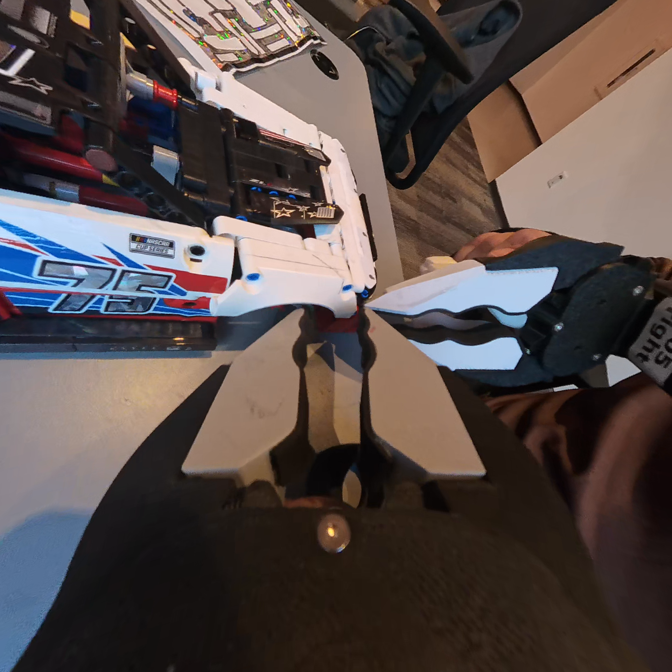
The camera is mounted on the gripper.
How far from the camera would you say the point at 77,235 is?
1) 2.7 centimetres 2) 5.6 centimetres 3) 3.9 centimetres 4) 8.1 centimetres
4) 8.1 centimetres
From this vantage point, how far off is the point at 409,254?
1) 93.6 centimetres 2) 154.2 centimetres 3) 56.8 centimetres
2) 154.2 centimetres
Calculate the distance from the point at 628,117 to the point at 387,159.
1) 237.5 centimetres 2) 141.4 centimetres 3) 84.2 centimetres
1) 237.5 centimetres
